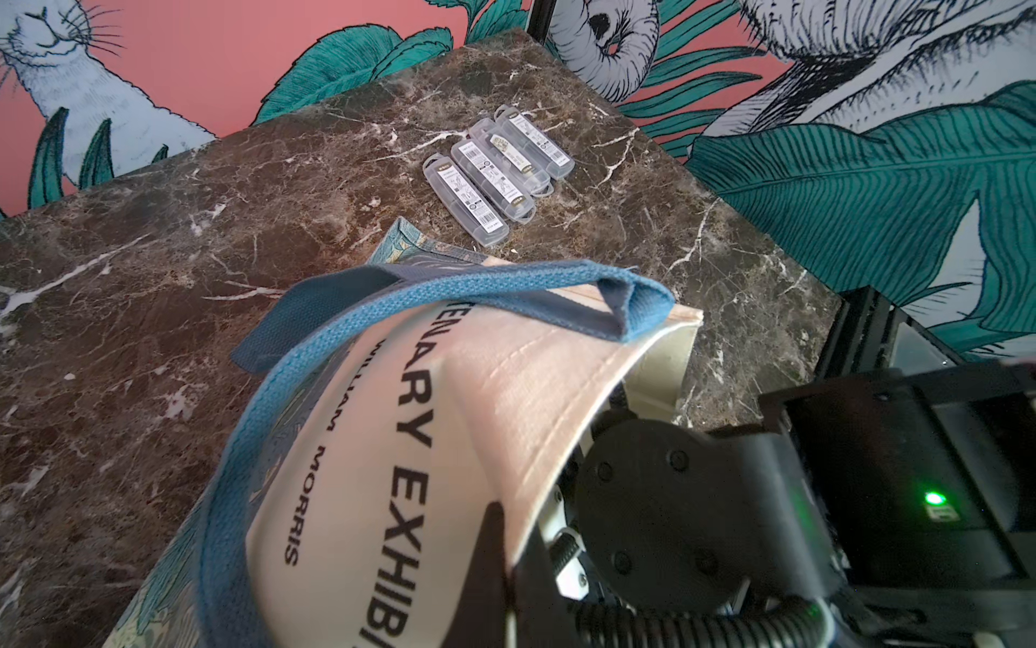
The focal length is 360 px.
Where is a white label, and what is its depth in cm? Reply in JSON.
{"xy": [523, 125], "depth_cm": 53.3}
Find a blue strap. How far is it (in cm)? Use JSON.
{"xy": [505, 287], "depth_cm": 11.8}
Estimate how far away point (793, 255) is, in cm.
60.8
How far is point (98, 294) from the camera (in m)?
0.326
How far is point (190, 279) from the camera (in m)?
0.351
